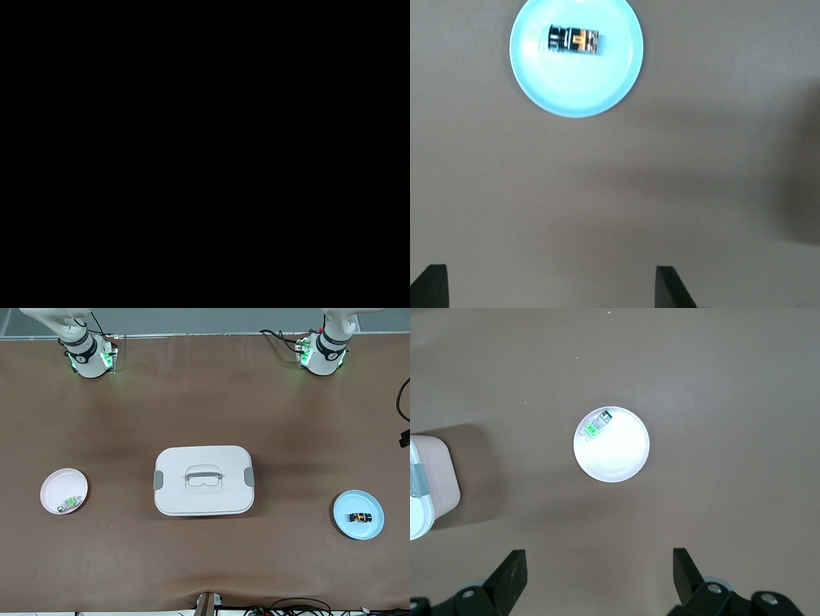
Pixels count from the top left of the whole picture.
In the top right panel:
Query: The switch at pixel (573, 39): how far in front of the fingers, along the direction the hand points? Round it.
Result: 0.32 m
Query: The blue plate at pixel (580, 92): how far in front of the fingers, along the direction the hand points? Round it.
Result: 0.36 m
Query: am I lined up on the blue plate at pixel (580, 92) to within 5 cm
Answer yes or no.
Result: No
